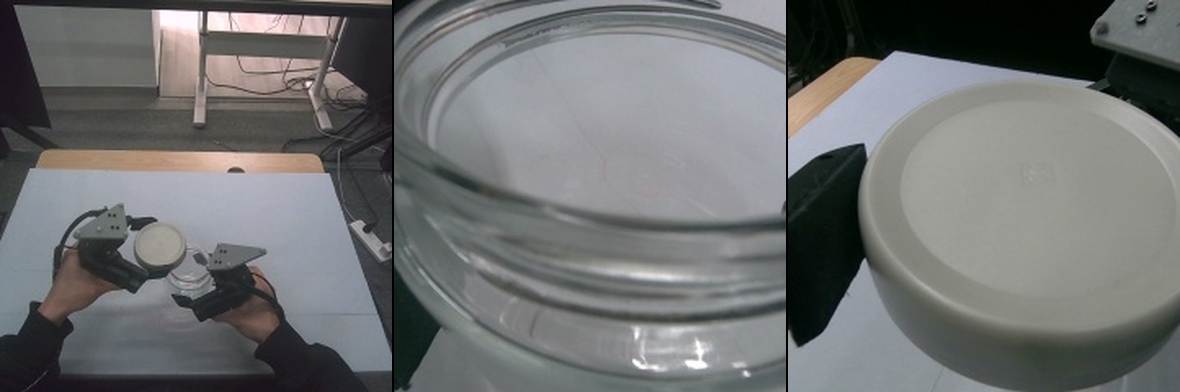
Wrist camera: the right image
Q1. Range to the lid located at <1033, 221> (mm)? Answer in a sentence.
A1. Along the camera's viewing axis, the lid located at <1033, 221> is 74 millimeters out.

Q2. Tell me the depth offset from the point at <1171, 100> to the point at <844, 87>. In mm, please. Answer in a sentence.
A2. The point at <844, 87> is more remote from the camera than the point at <1171, 100> by 429 millimeters.

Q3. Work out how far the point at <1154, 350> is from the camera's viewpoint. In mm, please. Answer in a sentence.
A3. The estimated depth of the point at <1154, 350> from the camera is 68 millimeters.

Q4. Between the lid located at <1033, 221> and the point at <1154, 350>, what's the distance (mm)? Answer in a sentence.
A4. The actual distance between the lid located at <1033, 221> and the point at <1154, 350> is close to 35 millimeters.

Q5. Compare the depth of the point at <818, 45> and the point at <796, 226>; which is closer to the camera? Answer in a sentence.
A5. Between the point at <796, 226> and the point at <818, 45>, the nearer to the camera turns out to be the point at <796, 226>.

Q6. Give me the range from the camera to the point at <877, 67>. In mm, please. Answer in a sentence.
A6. The estimated depth of the point at <877, 67> from the camera is 570 millimeters.

